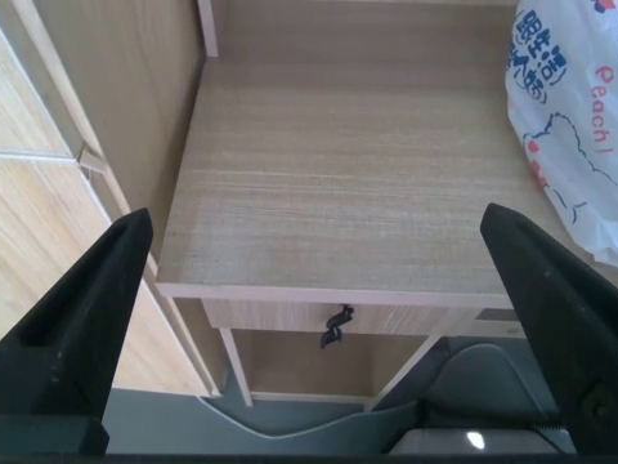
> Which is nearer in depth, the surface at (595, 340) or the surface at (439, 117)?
The surface at (595, 340).
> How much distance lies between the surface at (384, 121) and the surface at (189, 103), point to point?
22 cm.
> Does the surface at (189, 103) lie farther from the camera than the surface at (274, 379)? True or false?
False.
